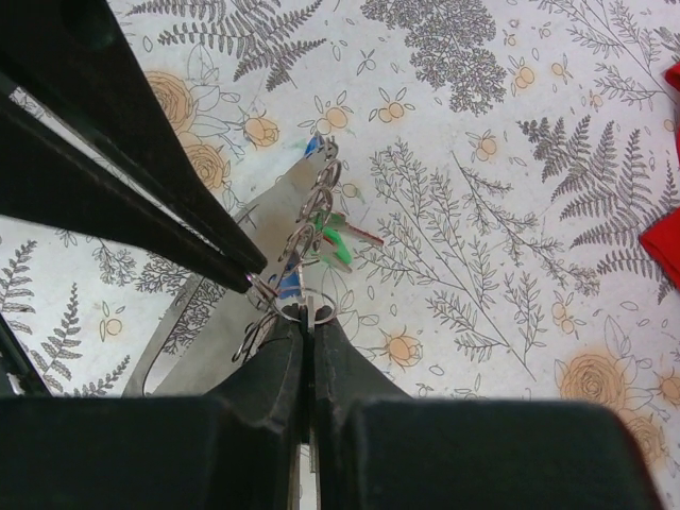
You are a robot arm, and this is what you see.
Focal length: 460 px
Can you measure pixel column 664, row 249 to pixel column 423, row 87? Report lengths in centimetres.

Approximately 18cm

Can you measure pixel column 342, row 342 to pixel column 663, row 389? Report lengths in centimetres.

Approximately 27cm

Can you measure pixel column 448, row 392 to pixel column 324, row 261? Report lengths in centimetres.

Approximately 10cm

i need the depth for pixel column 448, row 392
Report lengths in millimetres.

Approximately 249mm

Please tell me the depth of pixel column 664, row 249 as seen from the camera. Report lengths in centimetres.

Approximately 29cm

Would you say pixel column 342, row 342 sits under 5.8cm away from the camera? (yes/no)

No

